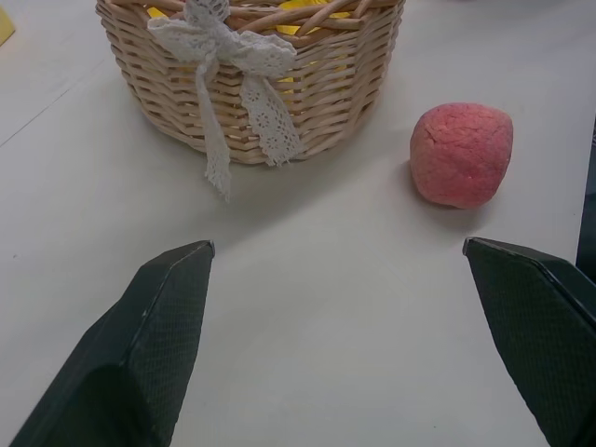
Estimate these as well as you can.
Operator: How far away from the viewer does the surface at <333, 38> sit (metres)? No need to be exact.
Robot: The camera is 0.18 m from the surface at <333, 38>.
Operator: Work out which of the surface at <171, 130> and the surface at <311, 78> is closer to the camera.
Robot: I'd say the surface at <311, 78>.
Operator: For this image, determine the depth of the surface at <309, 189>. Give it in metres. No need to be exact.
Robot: Its depth is about 0.25 m.
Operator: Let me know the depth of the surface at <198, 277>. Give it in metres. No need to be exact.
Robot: About 0.09 m from the camera.
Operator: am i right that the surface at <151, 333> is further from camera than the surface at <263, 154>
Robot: no
